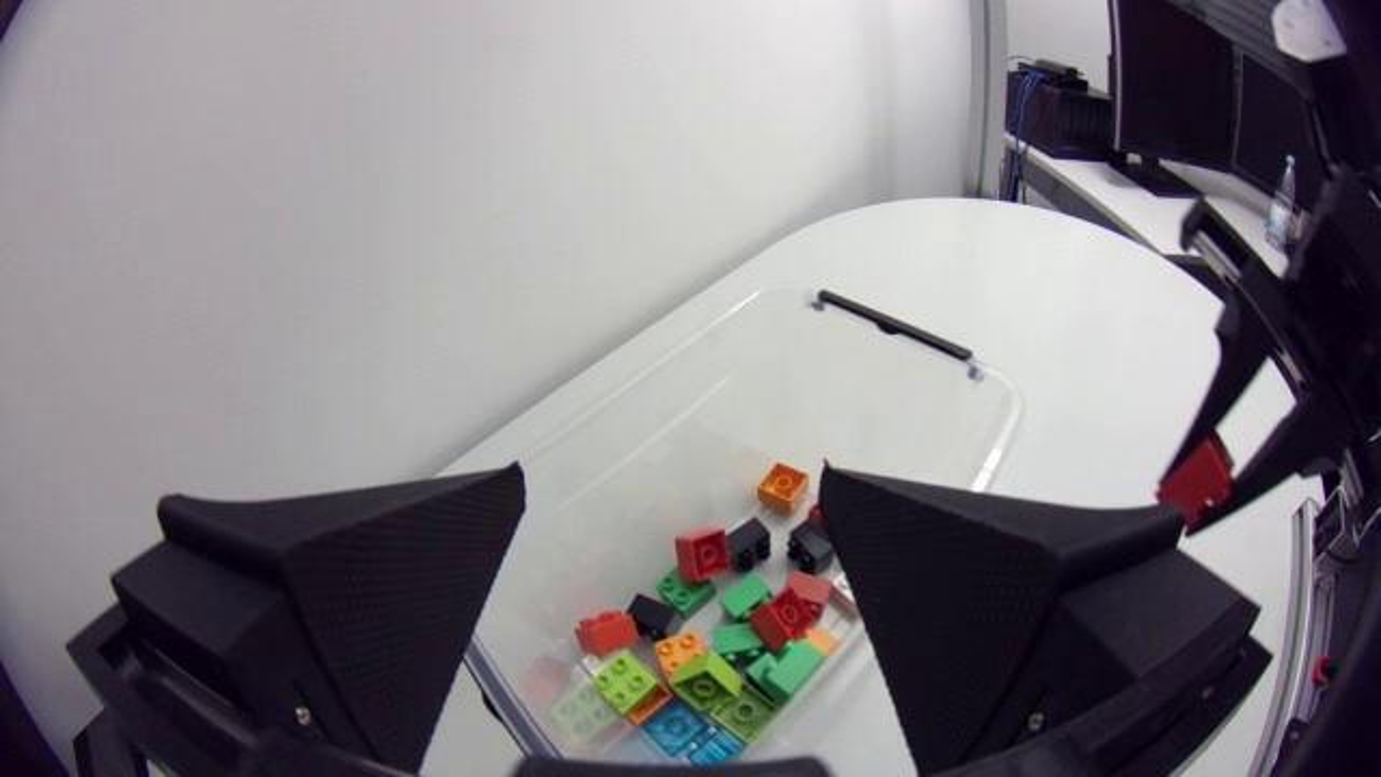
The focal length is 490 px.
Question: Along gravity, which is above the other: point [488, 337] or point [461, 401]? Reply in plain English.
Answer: It's point [488, 337].

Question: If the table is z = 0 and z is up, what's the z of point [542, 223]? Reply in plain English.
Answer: Its height is 18 centimeters.

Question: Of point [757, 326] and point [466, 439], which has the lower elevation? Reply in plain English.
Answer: Point [466, 439] is lower.

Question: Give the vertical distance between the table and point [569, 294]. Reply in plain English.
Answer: Its height is 9 centimeters.

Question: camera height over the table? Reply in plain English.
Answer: It's 36 centimeters up.

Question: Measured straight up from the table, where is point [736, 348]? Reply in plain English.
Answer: It's 16 centimeters up.

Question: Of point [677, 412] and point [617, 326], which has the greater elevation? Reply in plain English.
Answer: Point [677, 412] is higher.

